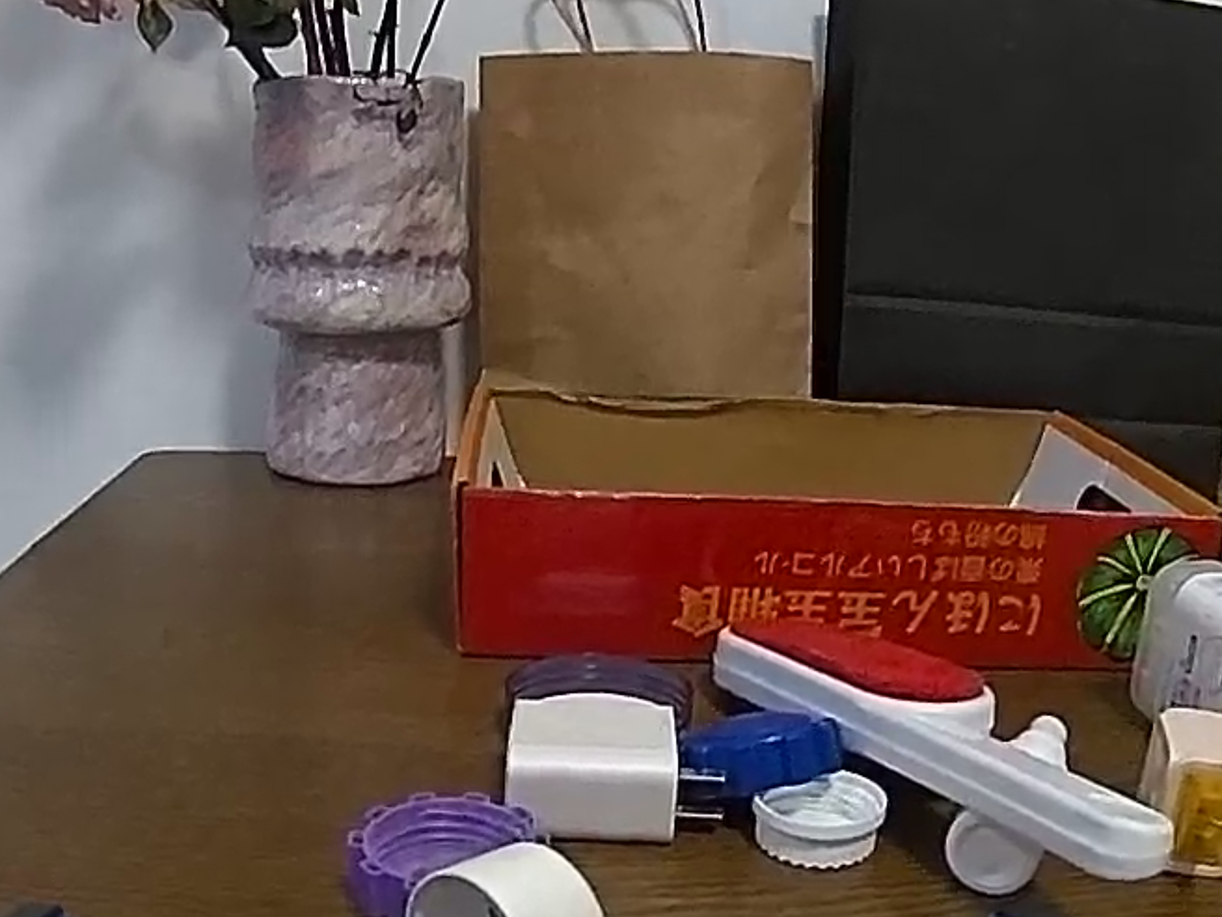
Edge to edge, the white charger spans 51 millimetres.
The distance from the camera to the white charger is 406 millimetres.
